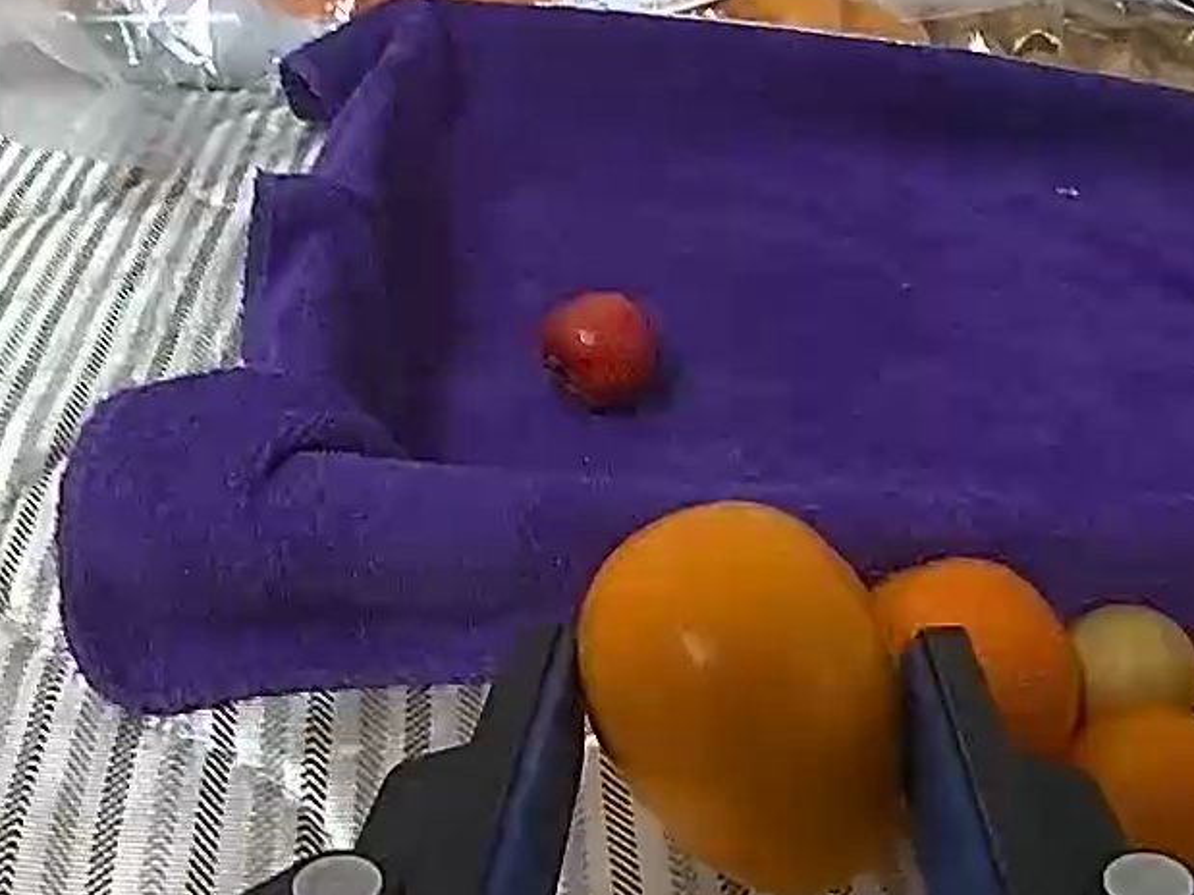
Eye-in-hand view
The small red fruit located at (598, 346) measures 2.4 cm across.
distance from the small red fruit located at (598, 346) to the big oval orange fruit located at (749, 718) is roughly 13.1 cm
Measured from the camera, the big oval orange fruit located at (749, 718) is 10.9 cm away.
